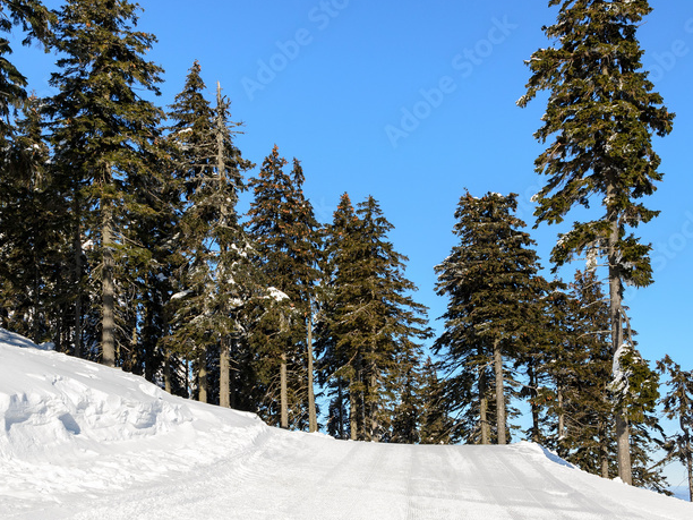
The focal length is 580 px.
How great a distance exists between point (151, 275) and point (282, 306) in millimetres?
7839

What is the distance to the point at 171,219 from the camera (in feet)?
89.5

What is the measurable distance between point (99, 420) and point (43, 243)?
1611cm

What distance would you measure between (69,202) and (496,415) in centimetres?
2109

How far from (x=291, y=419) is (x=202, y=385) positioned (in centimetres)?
618

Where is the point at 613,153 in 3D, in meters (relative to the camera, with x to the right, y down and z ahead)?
(7.50, -2.98, 15.85)

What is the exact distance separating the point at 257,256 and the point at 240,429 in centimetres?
1219

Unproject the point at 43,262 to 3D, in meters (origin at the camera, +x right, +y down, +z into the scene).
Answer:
(-14.35, 0.12, 28.12)

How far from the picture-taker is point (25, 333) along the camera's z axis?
3208 centimetres

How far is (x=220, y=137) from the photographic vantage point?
86.8 ft

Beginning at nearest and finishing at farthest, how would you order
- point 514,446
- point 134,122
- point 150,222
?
point 514,446
point 134,122
point 150,222

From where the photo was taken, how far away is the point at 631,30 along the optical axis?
16.9 metres

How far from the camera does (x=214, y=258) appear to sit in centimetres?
2513

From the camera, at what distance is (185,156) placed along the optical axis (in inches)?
1089

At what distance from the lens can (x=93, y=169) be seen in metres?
22.2

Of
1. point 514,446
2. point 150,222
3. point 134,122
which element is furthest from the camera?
point 150,222

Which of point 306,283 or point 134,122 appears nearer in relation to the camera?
point 134,122

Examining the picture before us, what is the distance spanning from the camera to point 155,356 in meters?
31.3

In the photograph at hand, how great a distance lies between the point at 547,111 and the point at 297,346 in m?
17.8

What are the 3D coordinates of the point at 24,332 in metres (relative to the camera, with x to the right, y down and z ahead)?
(-17.47, 3.96, 32.22)

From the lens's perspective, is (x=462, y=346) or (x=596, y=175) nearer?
(x=596, y=175)

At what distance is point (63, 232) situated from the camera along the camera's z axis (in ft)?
81.5

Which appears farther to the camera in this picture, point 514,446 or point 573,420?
point 573,420
